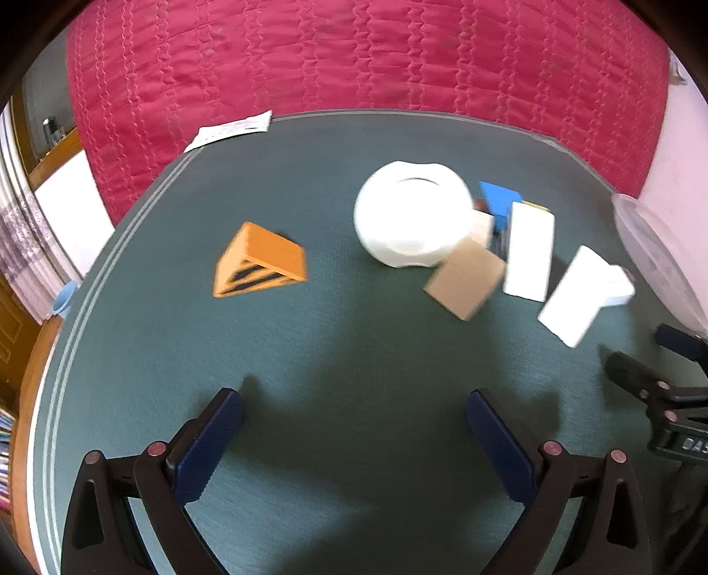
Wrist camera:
camera-to-pixel (475, 256) distance - 134 millimeters
camera-to-pixel (395, 470) distance - 96 millimeters
camera-to-pixel (359, 304) distance - 145 millimeters
camera-to-pixel (378, 481) distance - 93 millimeters
camera-to-pixel (301, 221) distance - 189 millimeters
camera-to-pixel (490, 455) distance - 80 millimeters
spatial distance pixel (301, 221) to pixel (334, 355) - 110 millimeters
sensor-to-pixel (334, 355) distance - 127 millimeters
